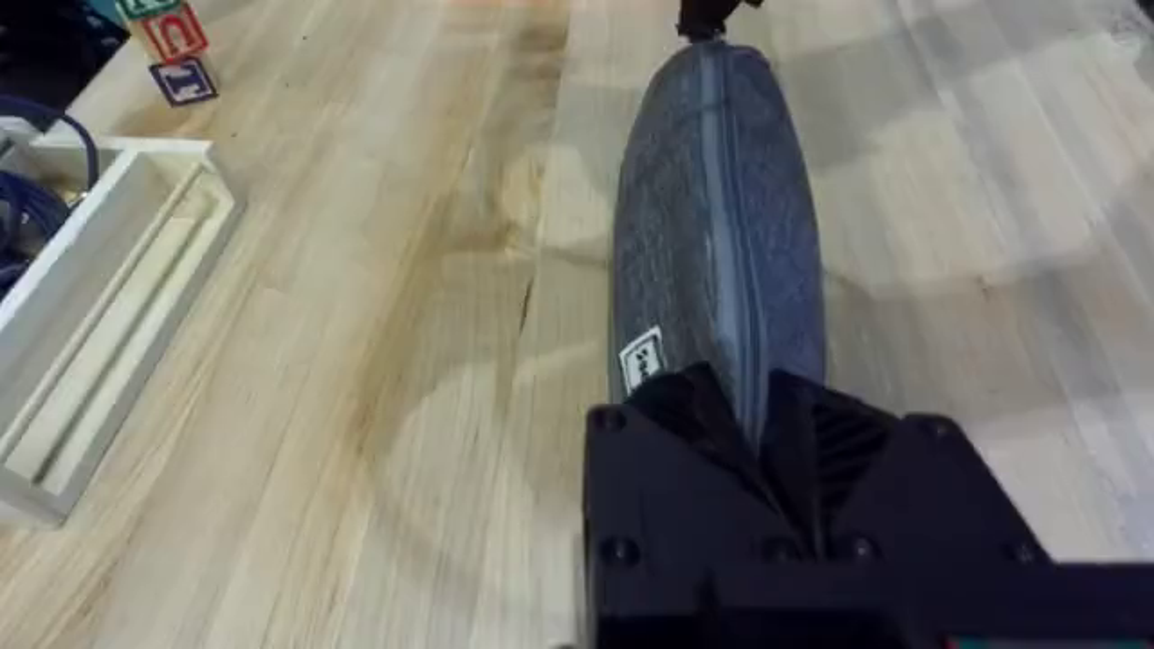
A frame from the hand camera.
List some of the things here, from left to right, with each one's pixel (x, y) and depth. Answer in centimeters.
1. dark blue cable: [27, 201]; 30.4 cm
2. white wooden box: [83, 330]; 28.5 cm
3. wooden alphabet block: [174, 36]; 39.0 cm
4. wooden alphabet block: [186, 82]; 40.8 cm

